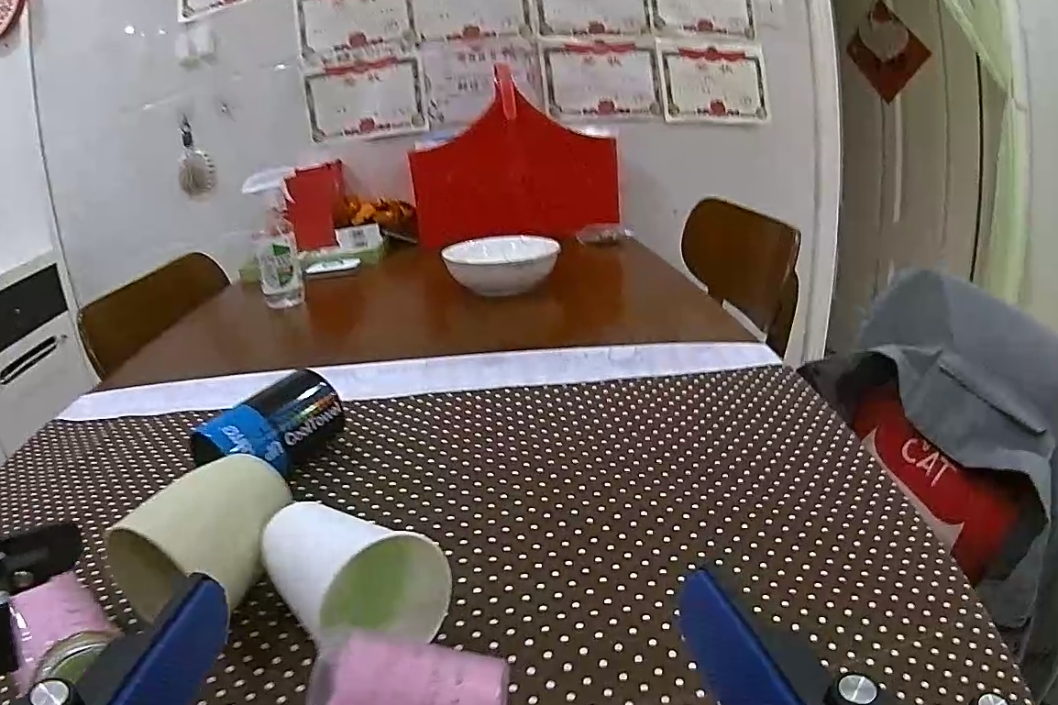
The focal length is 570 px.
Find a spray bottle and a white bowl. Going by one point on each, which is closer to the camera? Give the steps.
Spray bottle: pixel (279, 267), depth ≈ 83.0 cm
White bowl: pixel (501, 264), depth ≈ 73.1 cm
Compare the depths: 73.1 < 83.0
Closer: white bowl
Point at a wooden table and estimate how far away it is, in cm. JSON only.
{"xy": [433, 317], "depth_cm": 71.7}
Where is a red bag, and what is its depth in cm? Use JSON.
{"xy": [512, 175], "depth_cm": 102.8}
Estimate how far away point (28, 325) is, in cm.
119.5
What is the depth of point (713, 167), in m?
1.15
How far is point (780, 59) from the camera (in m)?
0.98
